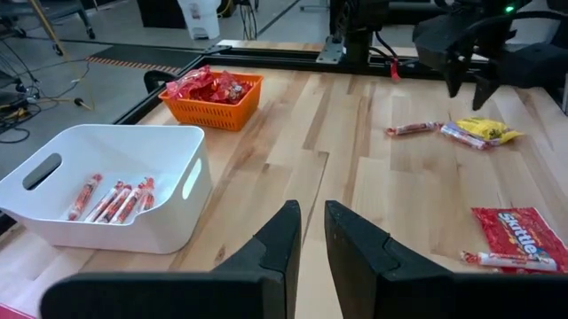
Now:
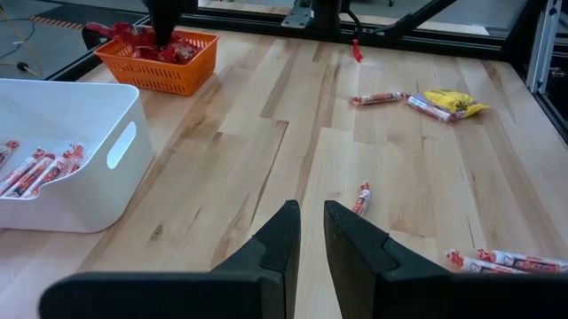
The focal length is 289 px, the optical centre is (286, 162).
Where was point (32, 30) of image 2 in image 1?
[87, 69]
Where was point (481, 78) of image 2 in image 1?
[514, 105]
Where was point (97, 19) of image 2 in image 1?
[144, 56]
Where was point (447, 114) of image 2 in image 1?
[481, 142]
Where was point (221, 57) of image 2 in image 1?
[263, 93]
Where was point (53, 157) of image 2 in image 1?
[131, 188]
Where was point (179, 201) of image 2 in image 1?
[237, 227]
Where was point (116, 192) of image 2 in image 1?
[187, 219]
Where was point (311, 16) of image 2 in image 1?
[344, 52]
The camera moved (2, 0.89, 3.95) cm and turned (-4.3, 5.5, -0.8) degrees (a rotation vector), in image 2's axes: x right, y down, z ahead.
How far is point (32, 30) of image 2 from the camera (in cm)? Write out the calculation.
In image 1: (87, 69)
Lens distortion: small
With the camera's turn undone = (87, 69) rotated by (4.3, -5.5, 0.8) degrees = (38, 33)
Disparity in x = 38 - 32 = 6 px, too small to triangulate
Estimated depth ≈ 273.9 cm
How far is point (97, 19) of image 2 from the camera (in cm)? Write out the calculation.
In image 1: (144, 56)
Lens distortion: small
With the camera's turn undone = (144, 56) rotated by (4.3, -5.5, 0.8) degrees = (104, 22)
Disparity in x = 104 - 97 = 7 px, too small to triangulate
Estimated depth ≈ 299.3 cm
